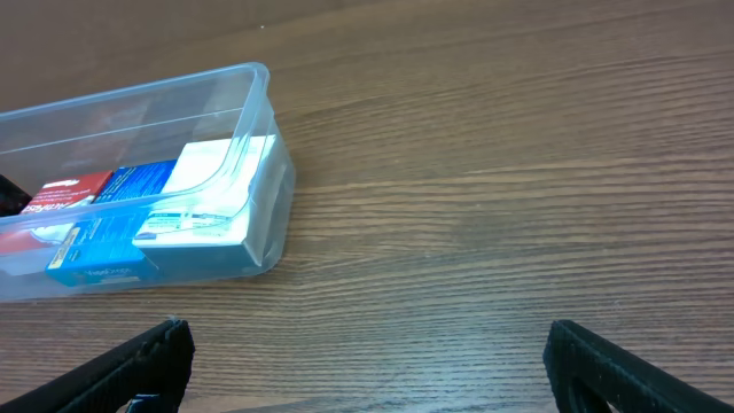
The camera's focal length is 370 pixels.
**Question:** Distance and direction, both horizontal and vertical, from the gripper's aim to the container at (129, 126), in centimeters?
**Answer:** 19.8 cm to the left, 0.3 cm up

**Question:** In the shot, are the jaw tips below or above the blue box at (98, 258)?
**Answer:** below

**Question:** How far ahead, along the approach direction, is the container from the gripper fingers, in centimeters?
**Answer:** 23.4 cm

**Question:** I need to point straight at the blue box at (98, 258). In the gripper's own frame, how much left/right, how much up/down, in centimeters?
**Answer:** 18.5 cm to the left, 6.8 cm down

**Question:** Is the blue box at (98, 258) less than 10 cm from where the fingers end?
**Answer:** nope

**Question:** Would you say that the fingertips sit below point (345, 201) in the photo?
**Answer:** yep

